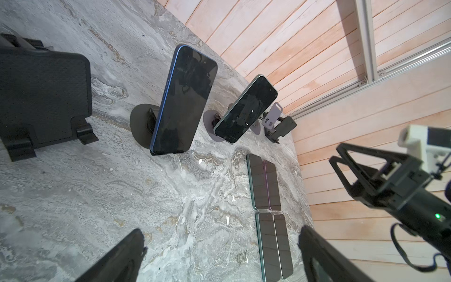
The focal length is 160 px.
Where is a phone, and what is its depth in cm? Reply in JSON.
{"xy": [193, 71], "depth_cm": 20.5}
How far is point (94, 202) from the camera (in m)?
0.191
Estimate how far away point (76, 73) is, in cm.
14.7
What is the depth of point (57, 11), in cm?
22.5
